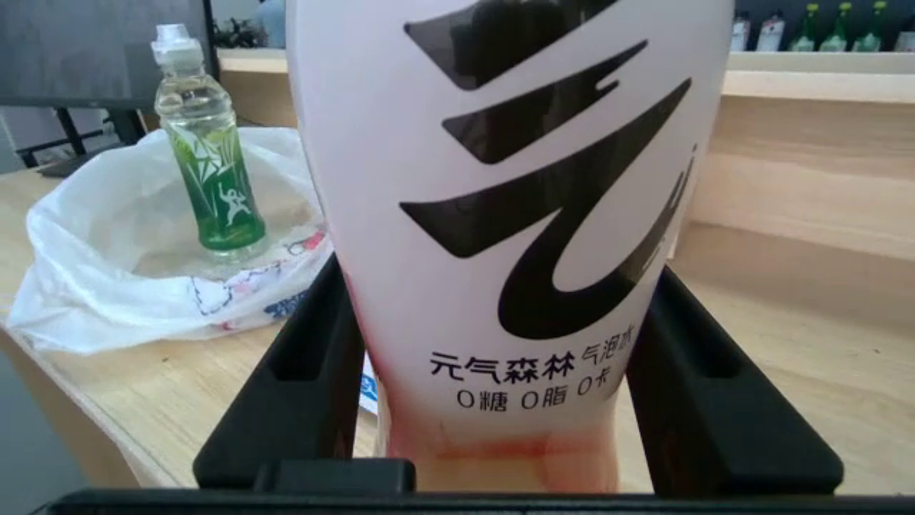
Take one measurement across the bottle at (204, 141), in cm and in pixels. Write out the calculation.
True size ~ 6.4 cm
Endpoints: (173, 152), (236, 131)
Size in pixels = sqrt((236 - 173)**2 + (152 - 131)**2) = 66 px
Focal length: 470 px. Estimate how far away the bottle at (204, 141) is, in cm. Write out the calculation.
Depth = focal length * true size / size in pixels = 470 * 6.4 / 66 = 45.6 cm
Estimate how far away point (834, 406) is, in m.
0.308
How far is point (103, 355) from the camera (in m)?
0.394
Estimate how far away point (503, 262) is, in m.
0.066
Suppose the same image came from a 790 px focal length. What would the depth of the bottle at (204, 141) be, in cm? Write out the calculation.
Depth = focal length * true size / size in pixels = 790 * 6.4 / 66 = 76.6 cm
